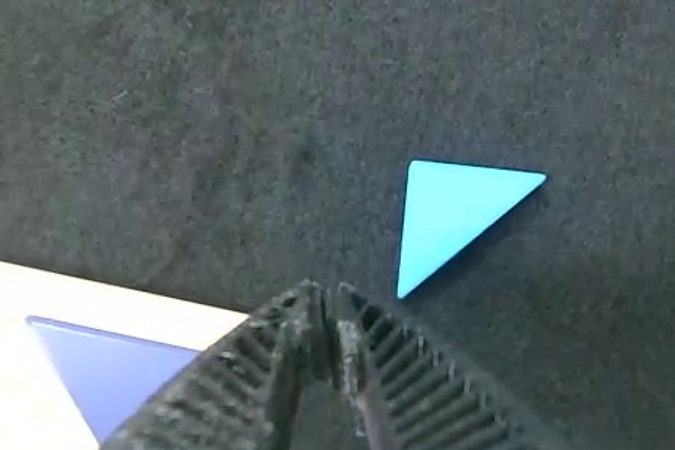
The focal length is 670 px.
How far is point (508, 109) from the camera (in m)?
0.178
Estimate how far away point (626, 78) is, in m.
0.180
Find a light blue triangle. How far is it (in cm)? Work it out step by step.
Pixel: (455, 218)
Edge pixels: (411, 161), (474, 239)
Size in the image = √((474 - 411)² + (239 - 161)²) = 100 px
Physical size ≈ 2.4 cm
Distance = focal length · physical size / size in the image = 670 · 2.4 / 100 = 16.1 cm
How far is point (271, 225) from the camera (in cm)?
17.2
